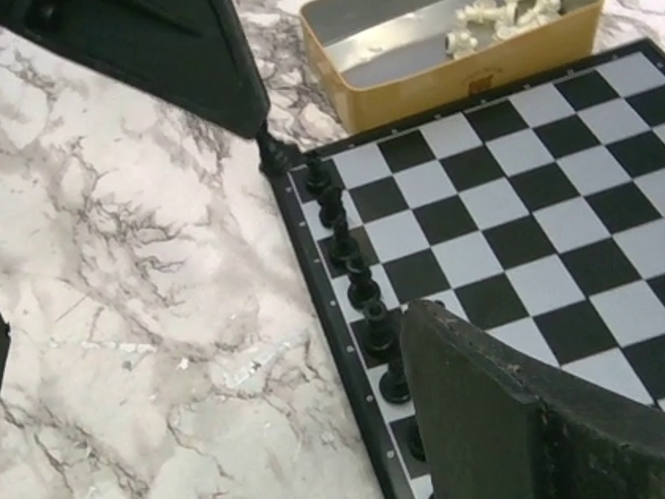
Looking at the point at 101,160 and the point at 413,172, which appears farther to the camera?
the point at 101,160

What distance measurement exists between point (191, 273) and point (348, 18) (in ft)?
0.82

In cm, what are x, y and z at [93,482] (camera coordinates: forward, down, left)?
(38.6, 13.6, 13.9)

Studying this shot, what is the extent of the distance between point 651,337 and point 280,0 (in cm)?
41.4

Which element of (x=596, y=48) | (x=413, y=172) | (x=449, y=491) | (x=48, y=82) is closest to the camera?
(x=449, y=491)

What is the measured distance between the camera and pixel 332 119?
52.7 cm

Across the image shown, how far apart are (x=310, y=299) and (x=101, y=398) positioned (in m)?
0.14

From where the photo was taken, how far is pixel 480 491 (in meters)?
0.11

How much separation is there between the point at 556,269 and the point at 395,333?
99 millimetres

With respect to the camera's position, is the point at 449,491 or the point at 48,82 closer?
the point at 449,491

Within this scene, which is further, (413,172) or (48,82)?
(48,82)

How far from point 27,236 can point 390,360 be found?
0.963 ft

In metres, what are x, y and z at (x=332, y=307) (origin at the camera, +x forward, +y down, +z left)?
(0.416, 0.034, 0.002)

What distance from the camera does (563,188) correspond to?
446mm

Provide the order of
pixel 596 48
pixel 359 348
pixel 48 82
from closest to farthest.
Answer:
pixel 359 348, pixel 596 48, pixel 48 82

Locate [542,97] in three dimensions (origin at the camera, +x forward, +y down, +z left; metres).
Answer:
(0.491, -0.104, -0.141)

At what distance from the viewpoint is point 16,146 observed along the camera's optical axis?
0.56 m

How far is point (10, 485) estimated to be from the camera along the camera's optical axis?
1.278ft

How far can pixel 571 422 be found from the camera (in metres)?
0.09

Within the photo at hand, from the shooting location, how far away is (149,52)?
0.20 m

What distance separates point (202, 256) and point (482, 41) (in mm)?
270

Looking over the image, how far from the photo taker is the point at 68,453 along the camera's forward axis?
0.40 metres

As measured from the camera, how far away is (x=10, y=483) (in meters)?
0.39
